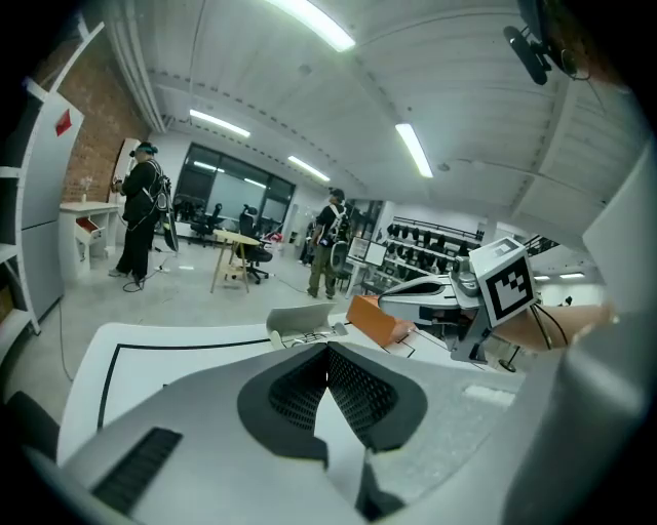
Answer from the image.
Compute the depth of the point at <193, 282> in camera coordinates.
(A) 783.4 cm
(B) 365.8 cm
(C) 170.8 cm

(C)

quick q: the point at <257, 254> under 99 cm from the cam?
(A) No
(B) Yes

(A)

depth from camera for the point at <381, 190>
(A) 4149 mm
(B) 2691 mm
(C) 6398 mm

(A)

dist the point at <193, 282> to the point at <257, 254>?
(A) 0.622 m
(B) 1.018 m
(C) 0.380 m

(B)

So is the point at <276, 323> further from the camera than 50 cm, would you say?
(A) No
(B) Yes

(A)

